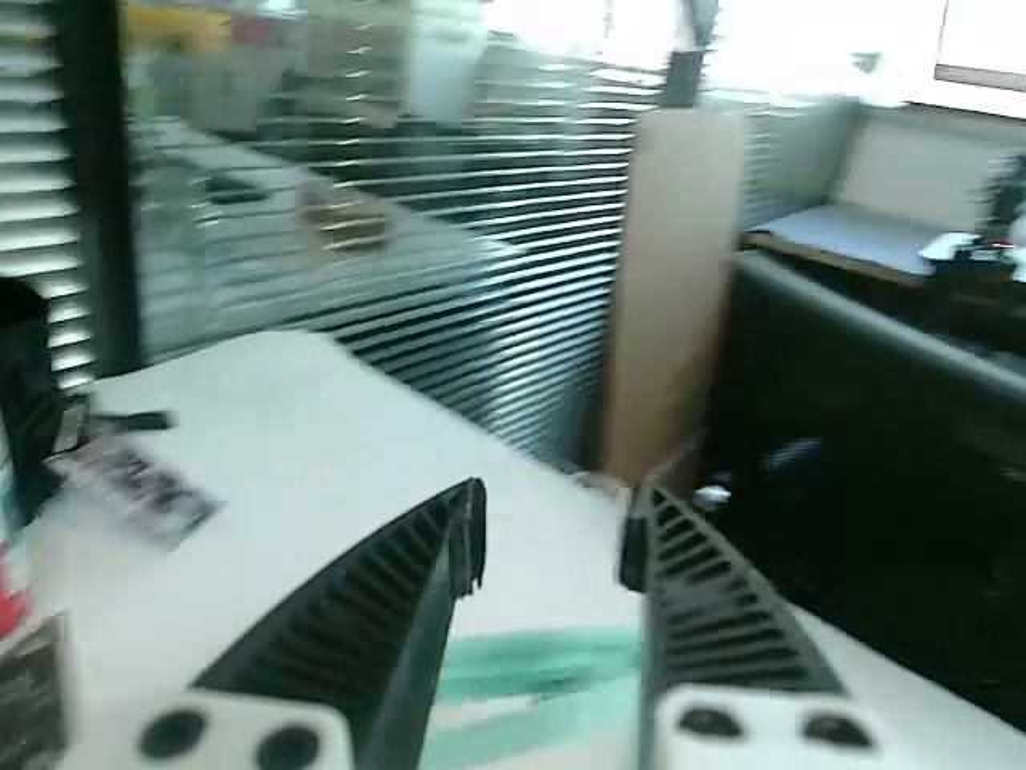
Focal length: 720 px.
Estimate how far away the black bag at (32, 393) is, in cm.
45.3
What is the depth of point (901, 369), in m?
0.442
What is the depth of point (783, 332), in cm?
50.7
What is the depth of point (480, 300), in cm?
96.0
